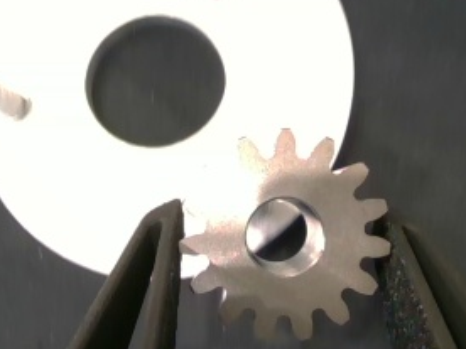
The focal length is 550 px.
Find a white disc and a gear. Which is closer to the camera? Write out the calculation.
White disc: pixel (80, 181), depth ~ 19.4 cm
Gear: pixel (289, 194), depth ~ 10.8 cm
Comparison: 10.8 < 19.4
Answer: gear
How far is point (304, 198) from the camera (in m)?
0.108
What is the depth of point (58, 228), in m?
0.194
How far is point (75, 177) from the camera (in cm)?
19.4
